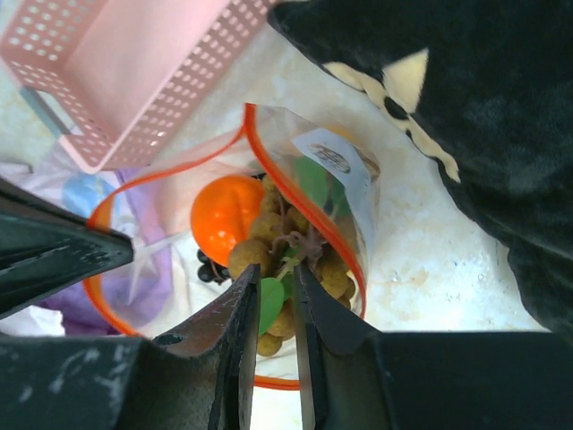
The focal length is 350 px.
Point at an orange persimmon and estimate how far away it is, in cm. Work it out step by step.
Pixel: (226, 208)
Edges: (204, 253), (242, 175)
Apparent size = √((242 - 204)² + (253 - 175)²) = 87 px
Real size ≈ 7.2 cm
Depth = focal length × real size / apparent size = 350 × 7.2 / 87 = 29.0 cm
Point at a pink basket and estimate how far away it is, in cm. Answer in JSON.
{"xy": [128, 66], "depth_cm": 44.8}
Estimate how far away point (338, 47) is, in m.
0.298
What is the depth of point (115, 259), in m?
0.204
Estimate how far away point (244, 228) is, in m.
0.282
